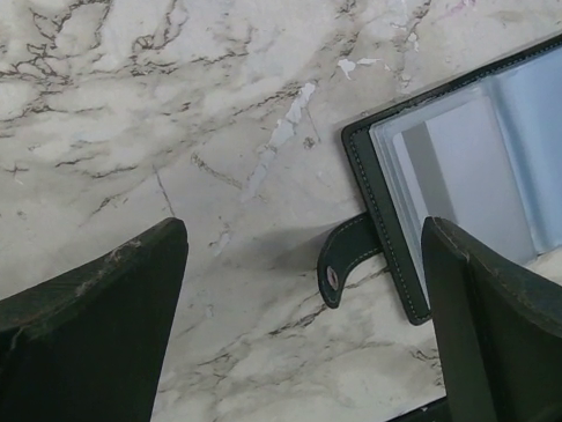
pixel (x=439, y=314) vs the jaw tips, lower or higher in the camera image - lower
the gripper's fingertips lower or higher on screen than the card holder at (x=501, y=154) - lower
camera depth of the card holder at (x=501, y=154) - 24.1 cm
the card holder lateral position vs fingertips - 9.0 cm to the right
